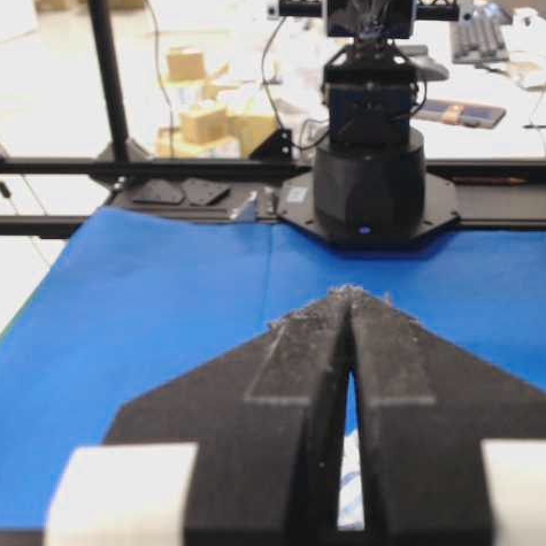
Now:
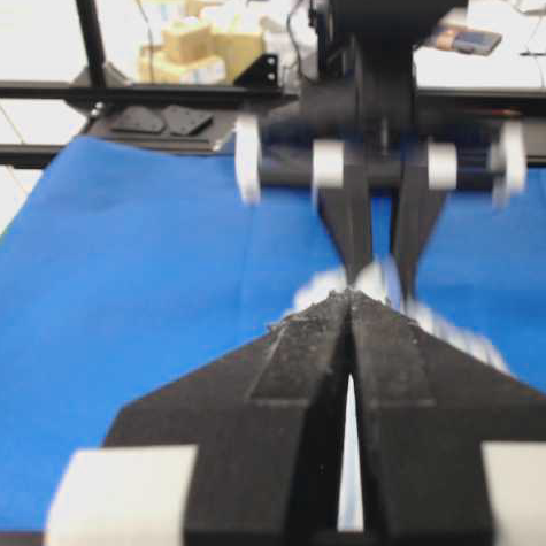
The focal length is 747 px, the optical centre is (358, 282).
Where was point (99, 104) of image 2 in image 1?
[121, 177]
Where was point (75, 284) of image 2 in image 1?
[96, 345]
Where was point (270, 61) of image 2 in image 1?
[284, 136]
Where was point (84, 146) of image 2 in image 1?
[106, 216]
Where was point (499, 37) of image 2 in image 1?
[503, 111]
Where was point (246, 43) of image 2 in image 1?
[260, 123]
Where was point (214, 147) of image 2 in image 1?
[231, 216]
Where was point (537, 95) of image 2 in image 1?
[540, 164]
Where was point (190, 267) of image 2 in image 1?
[207, 327]
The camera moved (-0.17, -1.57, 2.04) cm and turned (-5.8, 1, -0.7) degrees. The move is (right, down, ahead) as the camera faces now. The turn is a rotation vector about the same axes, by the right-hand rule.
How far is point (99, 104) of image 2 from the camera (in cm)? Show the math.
Same point in image 1: (121, 177)
Lens distortion: small
With the camera's turn undone = (121, 177) rotated by (5.8, -1, 0.7) degrees = (103, 95)
Shift in y = 95 - 104 = -9 px, too small to triangulate
Depth by eye: about 92.2 cm
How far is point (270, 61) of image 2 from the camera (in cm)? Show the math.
Same point in image 1: (284, 136)
Lens distortion: small
With the camera's turn undone = (284, 136) rotated by (5.8, -1, 0.7) degrees = (271, 54)
Shift in y = 54 - 61 = -7 px, too small to triangulate
Depth by eye: about 93.3 cm
